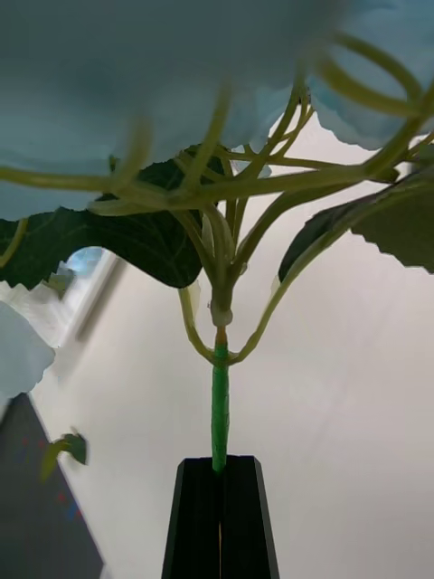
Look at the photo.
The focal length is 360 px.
<question>Measure how far the point at <276, 426> and the point at <49, 527> are from each other. Give it in mm.</question>
<answer>2141</answer>
<question>Range to the point at <49, 527> in mm?</question>
<answer>1927</answer>
<question>How far into the scene is the point at <333, 334>, counting from the camera in mm?</question>
<answer>386</answer>
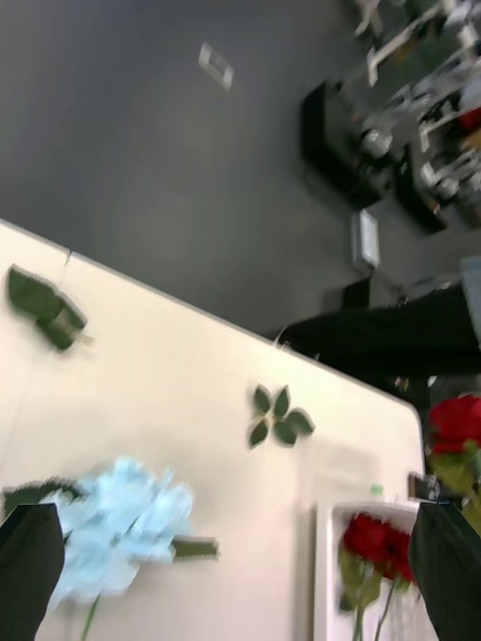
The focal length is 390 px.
<question>Measure how far the point at <238, 226> and the point at <277, 67> are from each other. Give it in mm.</question>
<answer>1388</answer>
<question>Range to the point at <137, 426> in mm?</question>
<answer>472</answer>
<question>How far into the scene is the point at <199, 284>, counting from the camera in mm?</question>
<answer>1611</answer>
